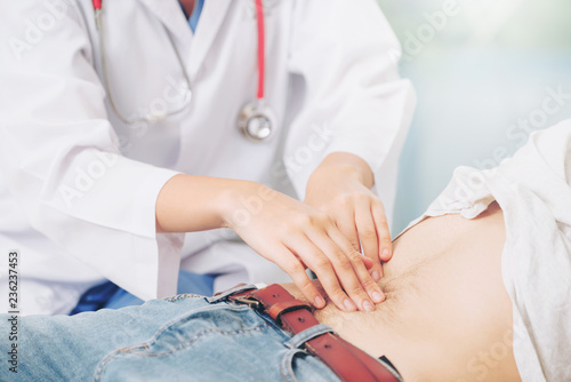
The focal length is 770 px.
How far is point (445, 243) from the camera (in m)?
0.678
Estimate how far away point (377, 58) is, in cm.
94.9
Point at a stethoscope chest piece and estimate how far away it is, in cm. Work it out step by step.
Pixel: (257, 121)
Edge pixels: (251, 103), (262, 140)
Size in pixels = sqrt((262 - 251)^2 + (140 - 103)^2) = 39 px
Actual size ≈ 4.5 cm
Depth = focal length * actual size / size in pixels = 770 * 4.5 / 39 = 88.8 cm
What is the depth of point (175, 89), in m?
0.871
